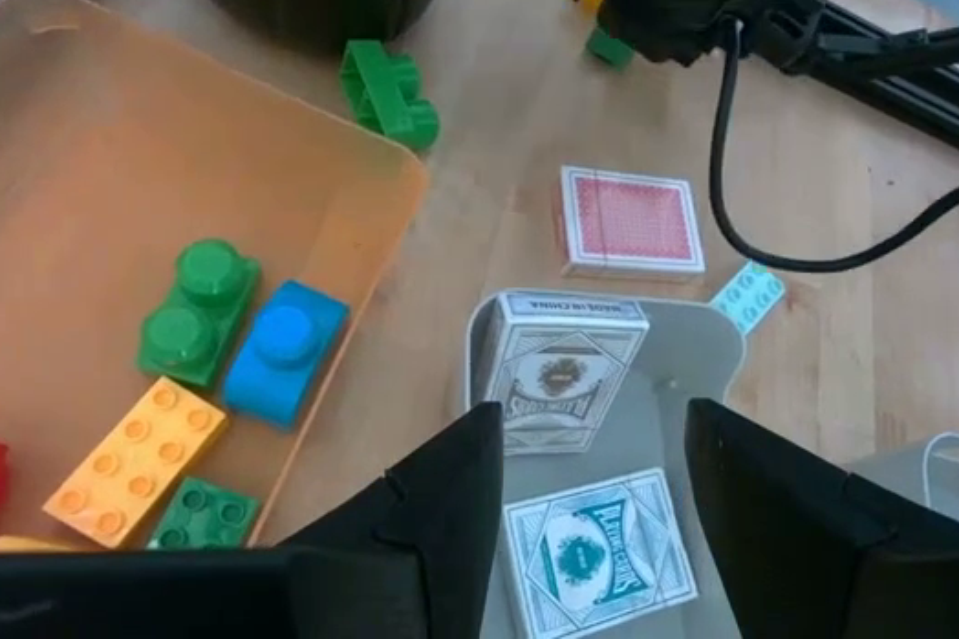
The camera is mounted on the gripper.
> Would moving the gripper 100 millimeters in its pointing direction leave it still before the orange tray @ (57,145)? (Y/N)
Y
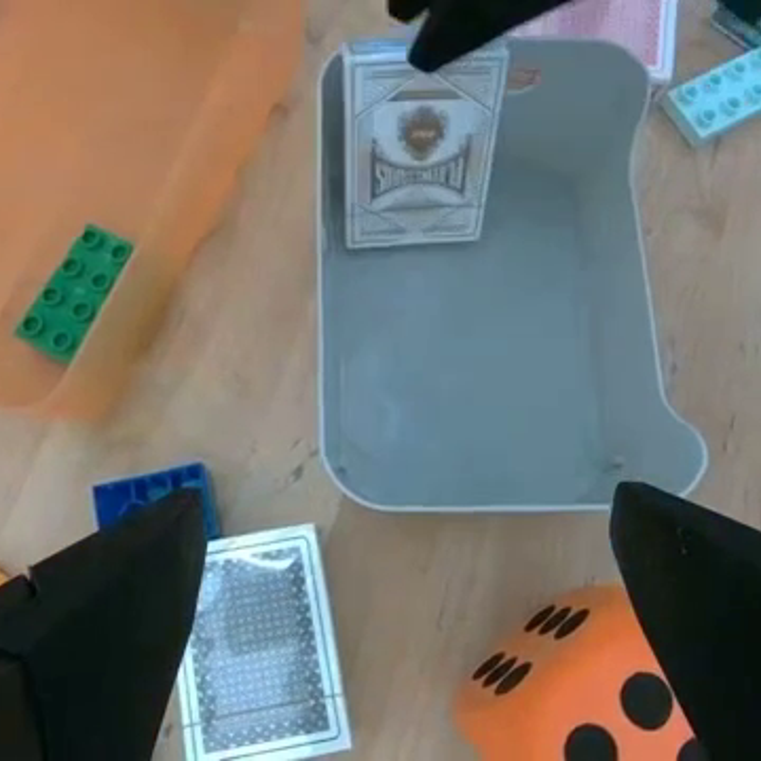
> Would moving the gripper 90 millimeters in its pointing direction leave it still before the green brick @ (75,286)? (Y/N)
Y
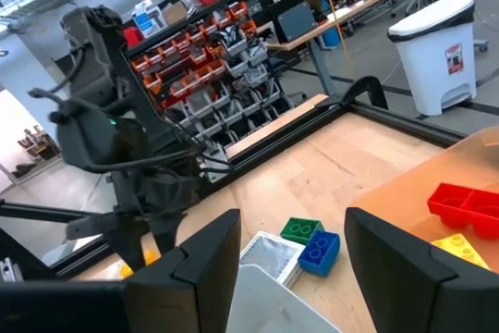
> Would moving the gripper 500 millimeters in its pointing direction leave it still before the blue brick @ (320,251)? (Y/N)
N
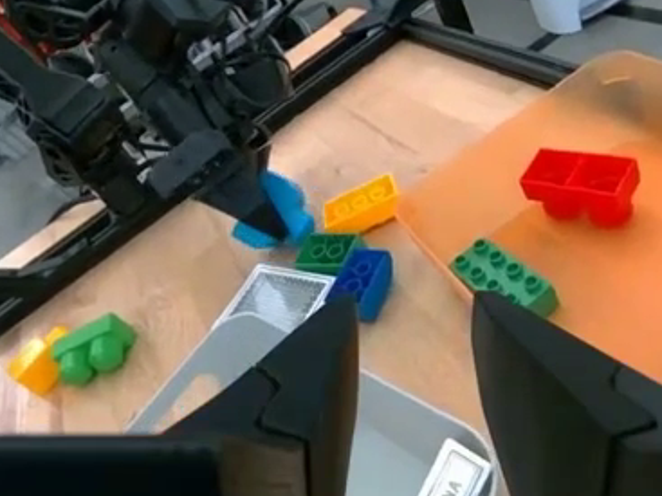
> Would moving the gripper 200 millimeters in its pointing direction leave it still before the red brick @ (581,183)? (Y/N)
Y
